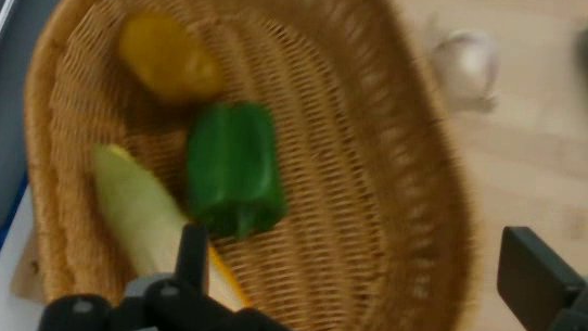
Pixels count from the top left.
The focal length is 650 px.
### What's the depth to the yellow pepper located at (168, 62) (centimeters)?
about 46.4 cm

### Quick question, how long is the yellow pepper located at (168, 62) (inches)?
about 3.3 in

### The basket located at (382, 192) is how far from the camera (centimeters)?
about 45.5 cm

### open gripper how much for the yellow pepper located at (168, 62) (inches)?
about 2.1 in

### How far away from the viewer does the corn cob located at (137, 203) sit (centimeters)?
about 42.2 cm

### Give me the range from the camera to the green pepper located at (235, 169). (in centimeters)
about 41.6 cm

